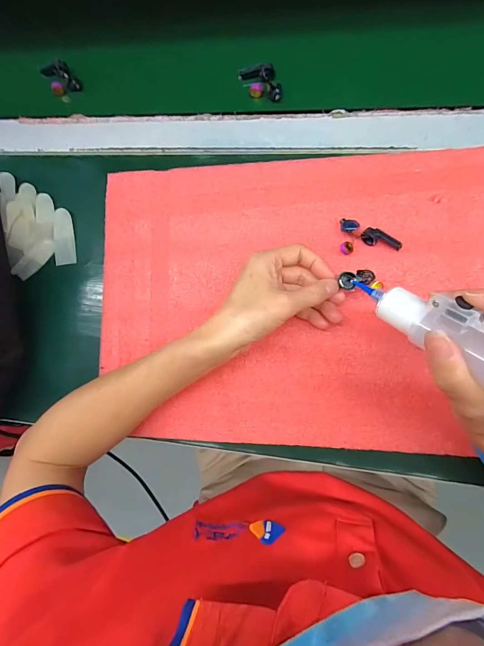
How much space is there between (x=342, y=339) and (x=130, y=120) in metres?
0.318

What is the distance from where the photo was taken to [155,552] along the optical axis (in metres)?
0.241

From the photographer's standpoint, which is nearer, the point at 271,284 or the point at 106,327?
the point at 271,284

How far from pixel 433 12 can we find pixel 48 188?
79.9cm

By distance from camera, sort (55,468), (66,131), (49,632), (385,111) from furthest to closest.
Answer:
(66,131) > (385,111) > (55,468) > (49,632)

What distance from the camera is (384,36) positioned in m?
0.719

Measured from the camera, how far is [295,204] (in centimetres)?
31.7

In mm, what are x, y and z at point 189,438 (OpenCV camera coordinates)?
(-51, 111, 324)

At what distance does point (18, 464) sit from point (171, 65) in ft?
2.068

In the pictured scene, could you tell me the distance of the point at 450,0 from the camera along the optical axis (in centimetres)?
63.4

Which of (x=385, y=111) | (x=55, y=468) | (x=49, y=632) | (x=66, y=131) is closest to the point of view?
(x=49, y=632)

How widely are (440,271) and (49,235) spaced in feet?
1.279

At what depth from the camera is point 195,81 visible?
561mm

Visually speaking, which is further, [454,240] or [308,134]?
[308,134]

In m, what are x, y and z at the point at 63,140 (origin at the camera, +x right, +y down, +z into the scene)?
(-0.196, -0.201, 0.369)

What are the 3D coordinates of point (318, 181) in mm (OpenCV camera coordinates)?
(71, -132, 312)

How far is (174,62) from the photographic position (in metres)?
0.579

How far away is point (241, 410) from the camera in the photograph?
1.035 ft

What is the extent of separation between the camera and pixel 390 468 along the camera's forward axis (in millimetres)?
304

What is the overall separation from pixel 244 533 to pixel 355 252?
0.252m

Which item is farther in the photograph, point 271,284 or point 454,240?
point 454,240

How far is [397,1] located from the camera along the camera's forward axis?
67.2 cm

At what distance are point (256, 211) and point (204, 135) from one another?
10.3 centimetres
